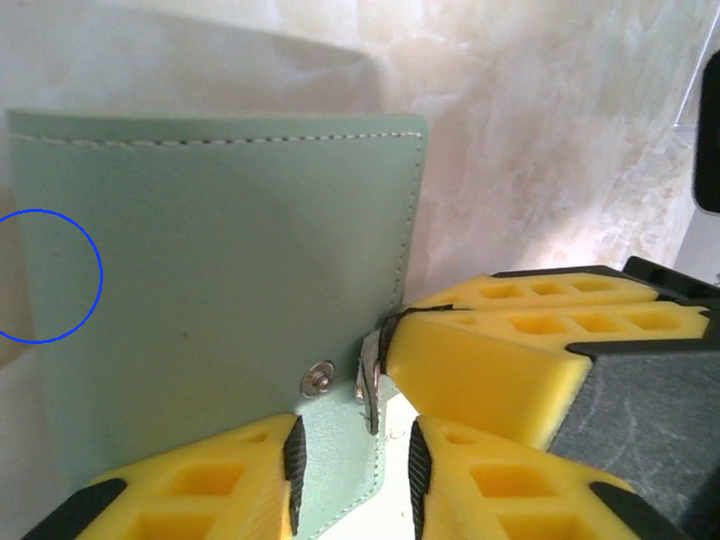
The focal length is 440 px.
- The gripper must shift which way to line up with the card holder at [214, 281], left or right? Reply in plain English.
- Pretty sure it's left.
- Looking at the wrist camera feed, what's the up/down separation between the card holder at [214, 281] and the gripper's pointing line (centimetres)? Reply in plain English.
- 4.1 cm up relative to the gripper axis.
